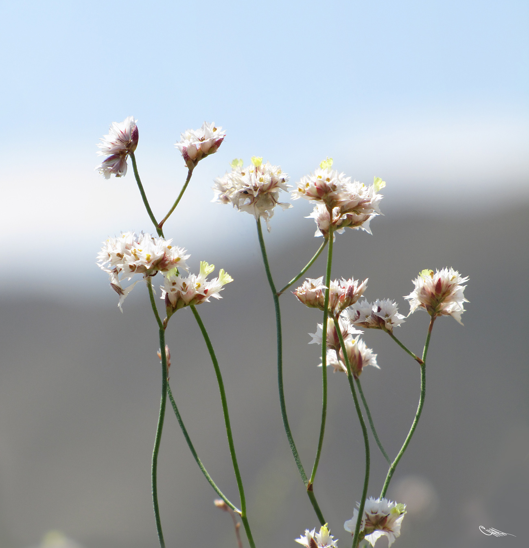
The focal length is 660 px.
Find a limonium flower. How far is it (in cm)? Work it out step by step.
Location: (137, 259)
Edges: (99, 266), (184, 250)
Size in pixels = √((184 − 99)² + (266 − 250)²) = 86 px
True size ≈ 1.9 cm
Distance = focal length × true size / size in pixels = 660 × 1.9 / 86 = 14.6 cm
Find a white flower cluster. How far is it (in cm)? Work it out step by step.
Location: (339, 199)
Edges: (297, 185), (380, 213)
Size in pixels = √((380 − 297)² + (213 − 185)²) = 88 px
True size ≈ 2.1 cm
Distance = focal length × true size / size in pixels = 660 × 2.1 / 88 = 15.8 cm
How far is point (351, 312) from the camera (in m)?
0.170
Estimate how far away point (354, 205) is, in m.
0.157
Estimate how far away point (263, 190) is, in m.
0.153
